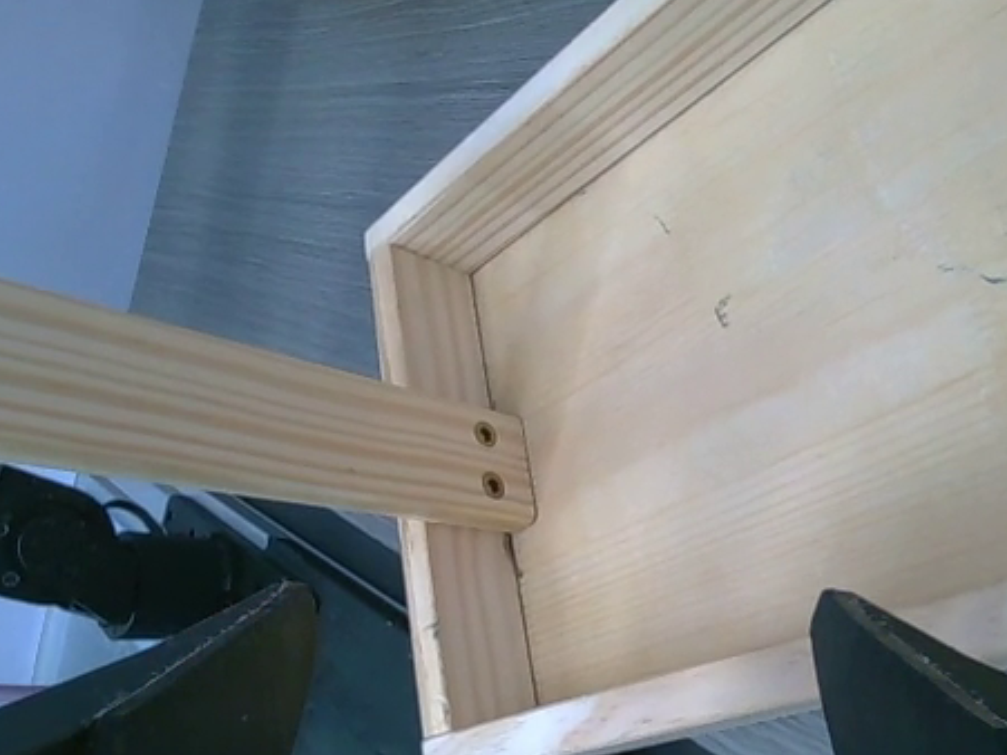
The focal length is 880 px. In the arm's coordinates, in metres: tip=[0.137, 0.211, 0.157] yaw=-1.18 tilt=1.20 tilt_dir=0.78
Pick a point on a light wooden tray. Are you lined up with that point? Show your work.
Light wooden tray: pixel (871, 282)
Spot straight below the gripper: (907, 629)
Gap right in the image ≈ -0.004 m
Gap up in the image ≈ 0.106 m
Image right, in the arm's axes = (cos(yaw), sin(yaw)) = (cos(-1.18), sin(-1.18)) = (0.381, -0.925)
Image up, in the arm's axes = (-sin(yaw), cos(yaw)) = (0.925, 0.381)
Move = gap right · image right + gap up · image up = -0.004 · (0.381, -0.925) + 0.106 · (0.925, 0.381) = (0.097, 0.044) m
New position = tip + move = (0.137, 0.211) + (0.097, 0.044) = (0.234, 0.255) m
Length of the move = √(0.097² + 0.044²) = 0.107 m
Lined up (within 0.02 m)? 0.107 ≥ 0.02, so no
